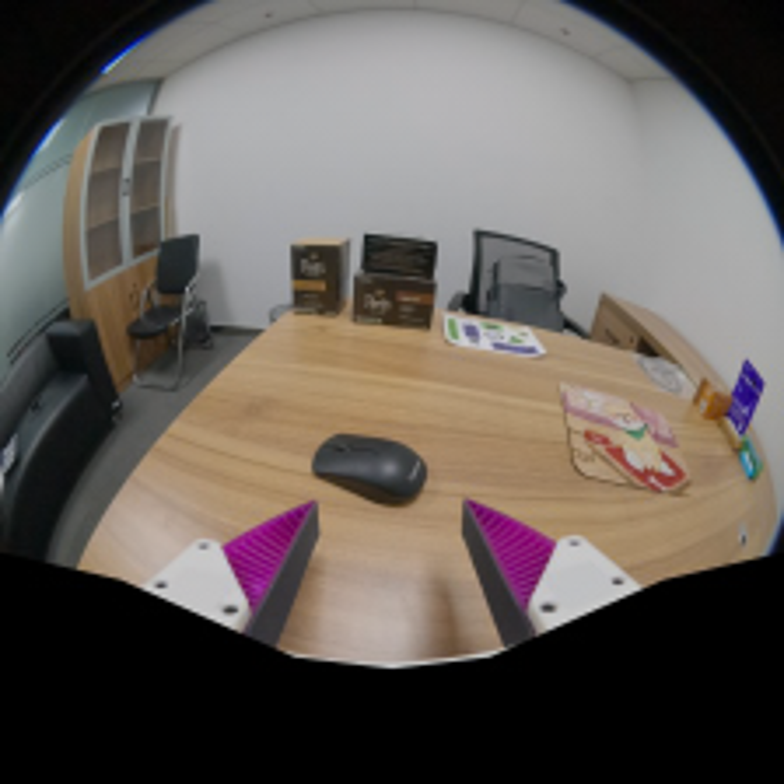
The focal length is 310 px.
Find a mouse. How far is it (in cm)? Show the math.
Pixel: (376, 470)
Opposite edges: (359, 490), (381, 439)
Size in the image = sqrt((381 - 359)**2 + (490 - 439)**2) = 56 px
True size ~ 5.2 cm
Distance = focal length * true size / size in the image = 310 * 5.2 / 56 = 28.8 cm
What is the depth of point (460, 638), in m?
0.163
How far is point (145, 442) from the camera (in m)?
1.125
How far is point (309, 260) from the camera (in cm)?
52.0
